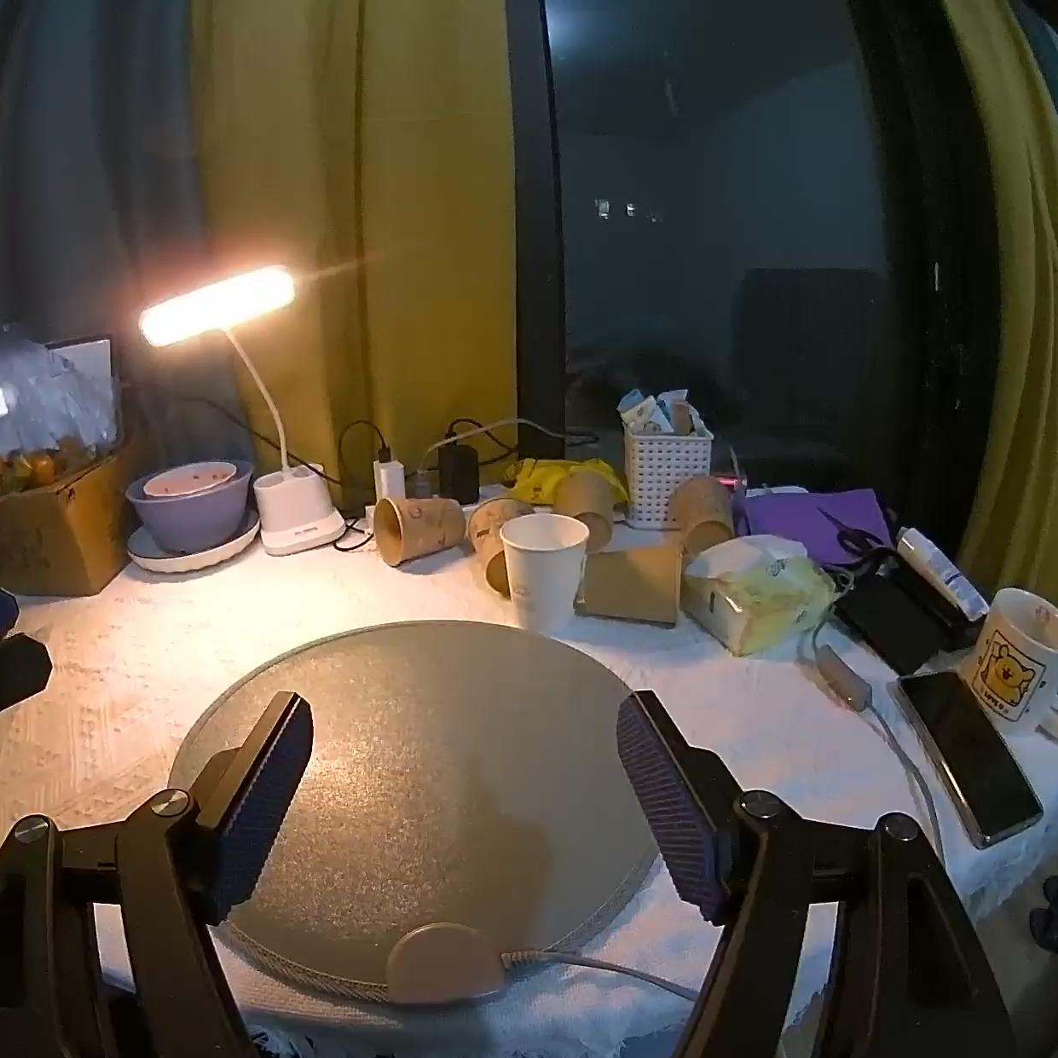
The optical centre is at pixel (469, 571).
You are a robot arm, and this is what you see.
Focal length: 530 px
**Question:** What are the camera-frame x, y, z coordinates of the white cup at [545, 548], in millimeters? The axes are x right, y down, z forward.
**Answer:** (60, -7, 386)

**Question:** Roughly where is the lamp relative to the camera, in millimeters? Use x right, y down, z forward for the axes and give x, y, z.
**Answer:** (-202, -49, 618)

